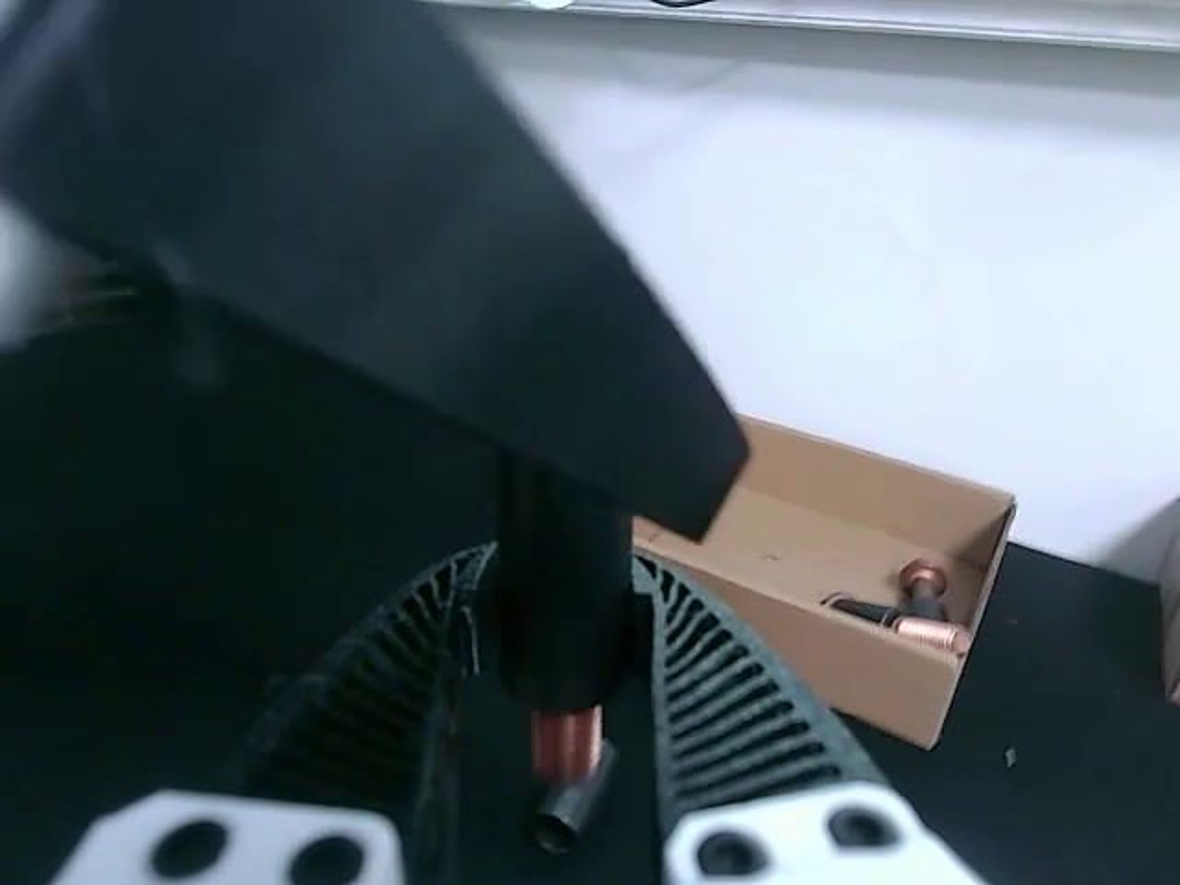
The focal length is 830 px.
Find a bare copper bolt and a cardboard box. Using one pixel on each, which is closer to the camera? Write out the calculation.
Bare copper bolt: pixel (566, 738), depth ≈ 12.4 cm
Cardboard box: pixel (821, 517), depth ≈ 43.9 cm
Compare the depths: 12.4 < 43.9
Closer to the camera: bare copper bolt
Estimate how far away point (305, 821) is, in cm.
7.3
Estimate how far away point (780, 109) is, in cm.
42.9
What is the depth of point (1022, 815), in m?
0.28
